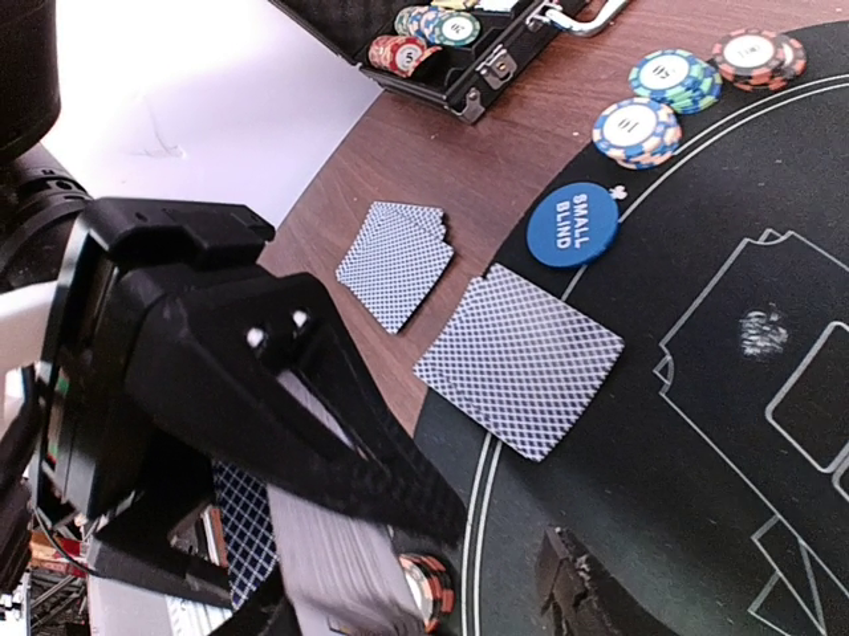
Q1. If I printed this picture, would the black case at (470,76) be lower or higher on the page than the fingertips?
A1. higher

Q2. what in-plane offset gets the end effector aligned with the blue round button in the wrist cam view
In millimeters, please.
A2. right 67mm / up 43mm

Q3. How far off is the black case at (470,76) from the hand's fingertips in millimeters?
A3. 288mm

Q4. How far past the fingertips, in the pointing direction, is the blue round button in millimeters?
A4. 145mm

